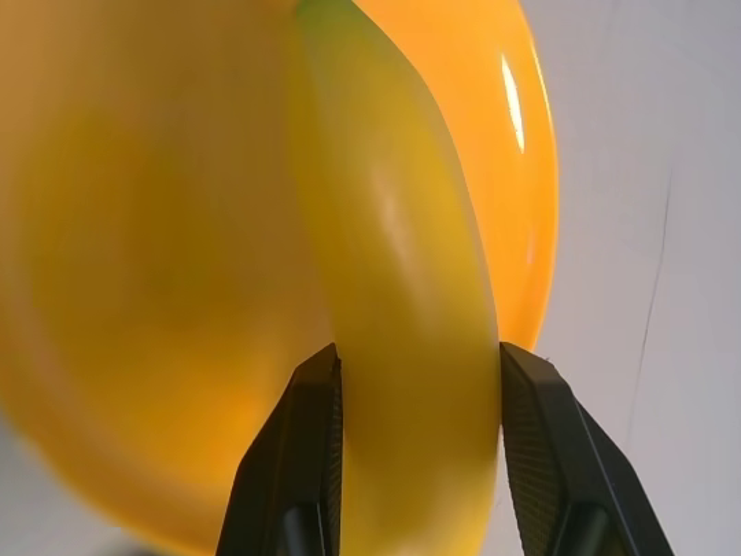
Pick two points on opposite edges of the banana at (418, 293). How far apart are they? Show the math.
Physical span ~ 3.3 cm
Endpoints: (330, 302), (490, 286)
Apparent span = sqrt((490 - 330)**2 + (302 - 286)**2) = 161 px
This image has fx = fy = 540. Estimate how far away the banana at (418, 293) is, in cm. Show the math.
Depth = focal length * physical span / apparent span = 540 * 3.3 / 161 = 11.1 cm
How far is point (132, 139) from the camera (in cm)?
12.8
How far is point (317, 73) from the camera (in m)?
0.099
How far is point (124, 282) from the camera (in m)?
0.132
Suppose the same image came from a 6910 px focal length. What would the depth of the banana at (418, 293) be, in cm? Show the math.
Depth = focal length * physical span / apparent span = 6910 * 3.3 / 161 = 141.6 cm
